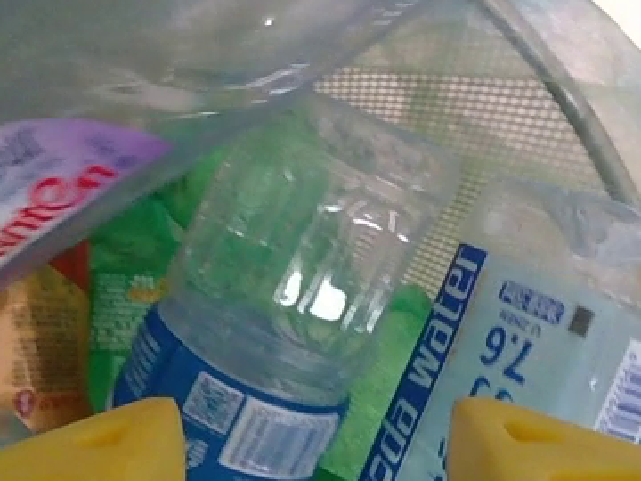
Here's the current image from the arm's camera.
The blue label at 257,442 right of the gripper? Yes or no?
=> No.
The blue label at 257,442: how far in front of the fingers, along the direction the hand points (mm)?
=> 52
